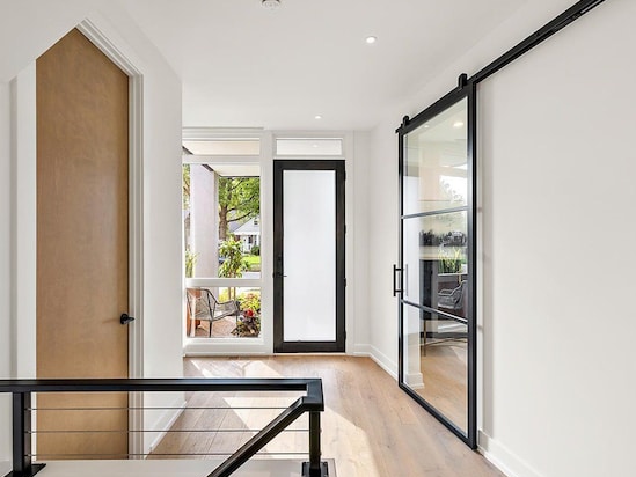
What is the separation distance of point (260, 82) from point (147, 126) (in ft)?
3.78

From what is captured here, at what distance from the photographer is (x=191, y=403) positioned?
3.64 metres

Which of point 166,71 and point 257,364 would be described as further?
point 257,364

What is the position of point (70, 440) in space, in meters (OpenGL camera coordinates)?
(-1.09, -0.89, -2.00)

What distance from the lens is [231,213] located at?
17.0 ft

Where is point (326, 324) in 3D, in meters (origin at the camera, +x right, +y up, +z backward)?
(0.09, -1.01, -5.27)

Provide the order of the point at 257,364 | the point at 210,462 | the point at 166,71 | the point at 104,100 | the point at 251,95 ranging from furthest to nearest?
the point at 257,364, the point at 251,95, the point at 166,71, the point at 104,100, the point at 210,462

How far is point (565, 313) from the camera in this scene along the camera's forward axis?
2.07 m

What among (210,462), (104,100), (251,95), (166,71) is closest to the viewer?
(210,462)

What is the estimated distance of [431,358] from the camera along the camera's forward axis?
11.6 feet

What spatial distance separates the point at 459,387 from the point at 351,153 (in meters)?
3.02

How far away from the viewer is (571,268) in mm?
2031

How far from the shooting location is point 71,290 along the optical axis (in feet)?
6.60

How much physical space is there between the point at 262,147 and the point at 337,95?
1.49 metres

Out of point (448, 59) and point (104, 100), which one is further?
point (448, 59)

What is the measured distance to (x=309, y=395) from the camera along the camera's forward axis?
53.4 inches

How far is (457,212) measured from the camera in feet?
10.1

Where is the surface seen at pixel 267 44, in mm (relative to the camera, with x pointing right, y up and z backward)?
(-324, 1233, -2876)

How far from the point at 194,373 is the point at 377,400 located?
190cm

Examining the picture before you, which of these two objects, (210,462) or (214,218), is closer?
(210,462)

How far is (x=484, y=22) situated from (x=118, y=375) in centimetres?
285

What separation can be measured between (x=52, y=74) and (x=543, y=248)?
2351mm

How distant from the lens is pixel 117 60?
243 centimetres
